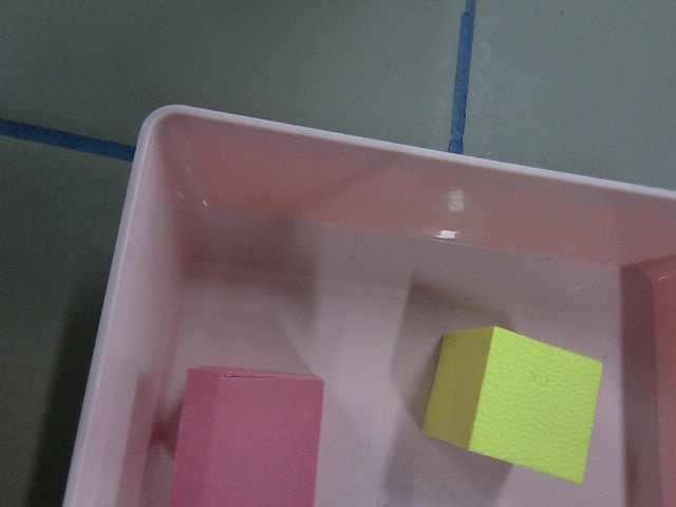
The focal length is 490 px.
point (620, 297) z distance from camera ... 0.328 m
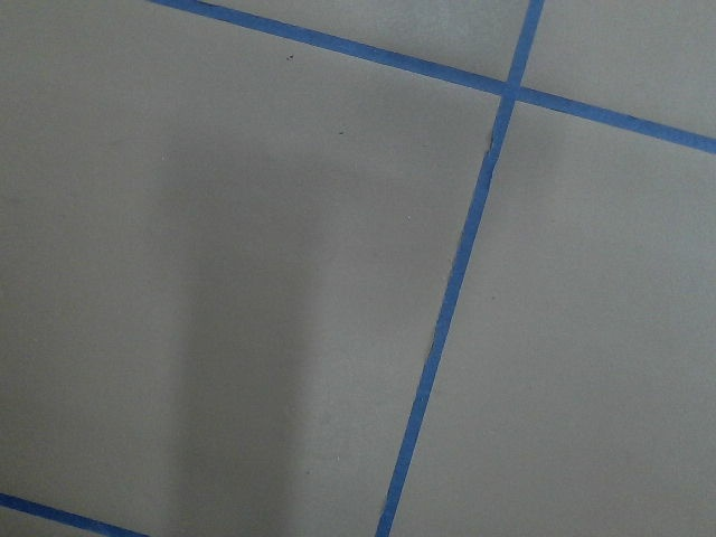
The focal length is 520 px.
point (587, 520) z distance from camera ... 0.385 m
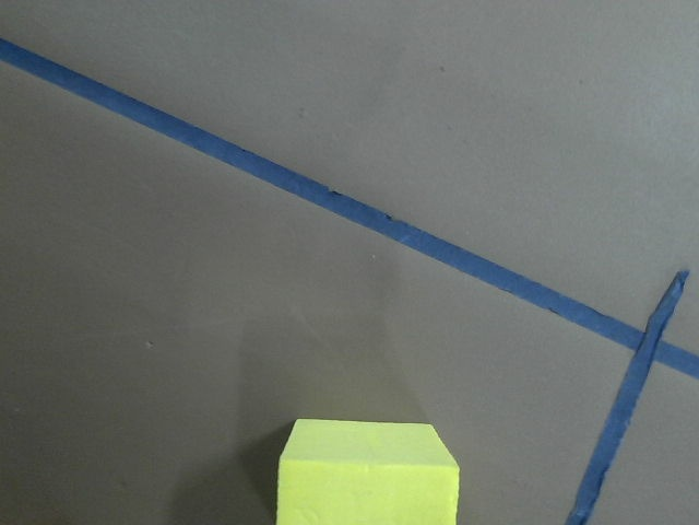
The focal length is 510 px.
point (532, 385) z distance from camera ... 0.235 m
